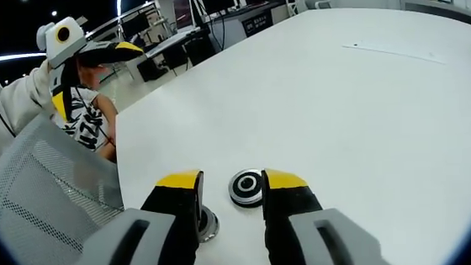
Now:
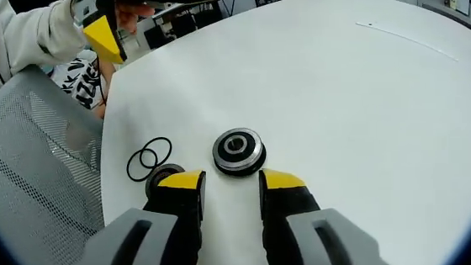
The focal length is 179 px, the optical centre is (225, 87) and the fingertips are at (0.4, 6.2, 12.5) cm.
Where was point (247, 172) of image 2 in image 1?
[258, 204]
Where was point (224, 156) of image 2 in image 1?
[238, 192]
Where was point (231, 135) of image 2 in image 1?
[243, 175]
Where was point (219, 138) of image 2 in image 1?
[232, 178]
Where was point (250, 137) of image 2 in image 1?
[258, 176]
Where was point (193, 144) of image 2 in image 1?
[209, 183]
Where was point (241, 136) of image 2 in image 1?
[251, 176]
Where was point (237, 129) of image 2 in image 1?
[247, 169]
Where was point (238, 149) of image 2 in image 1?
[249, 187]
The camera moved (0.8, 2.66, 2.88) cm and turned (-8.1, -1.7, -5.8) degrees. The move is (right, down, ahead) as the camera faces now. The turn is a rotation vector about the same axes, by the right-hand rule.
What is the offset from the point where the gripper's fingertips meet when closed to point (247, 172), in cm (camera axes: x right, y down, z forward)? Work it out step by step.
Same point in image 1: (258, 204)
Lens distortion: too large to triangulate
Estimated depth ≈ 12.6 cm
Right of the camera ≈ 1.7 cm
Down from the camera ≈ 6.6 cm
Offset = (right, down, depth) − fingertips = (1.7, 6.6, 12.6) − (0.4, 6.2, 12.5) = (1.3, 0.4, 0.1) cm
Between the fingers? yes
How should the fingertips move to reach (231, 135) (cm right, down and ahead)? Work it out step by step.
Same point in image 1: (243, 175)
Lens distortion: too large to triangulate
Estimated depth ≈ 14.9 cm
Right of the camera = (x − centre x) × depth ÷ focal length = (231 − 225) × 14.9 ÷ 179 = 0.5 cm
Down from the camera = (y − centre y) × depth ÷ focal length = (135 − 87) × 14.9 ÷ 179 = 4.0 cm
Offset = (right, down, depth) − fingertips = (0.5, 4.0, 14.9) − (0.4, 6.2, 12.5) = (0.1, -2.2, 2.4) cm
Between the fingers? no
